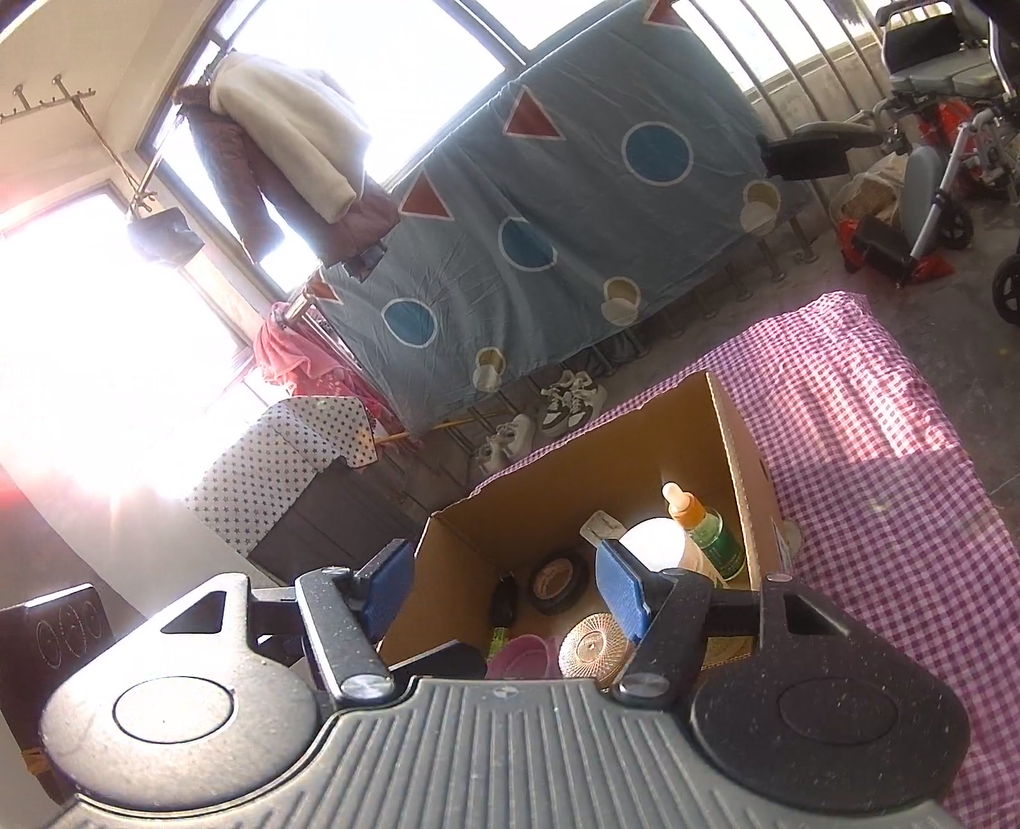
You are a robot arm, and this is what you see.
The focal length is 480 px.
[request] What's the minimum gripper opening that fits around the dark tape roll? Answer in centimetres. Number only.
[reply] 6.0
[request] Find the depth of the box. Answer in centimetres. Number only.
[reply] 32.5
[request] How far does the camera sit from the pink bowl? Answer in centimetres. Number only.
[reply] 36.5
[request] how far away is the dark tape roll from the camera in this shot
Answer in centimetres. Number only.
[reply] 41.1
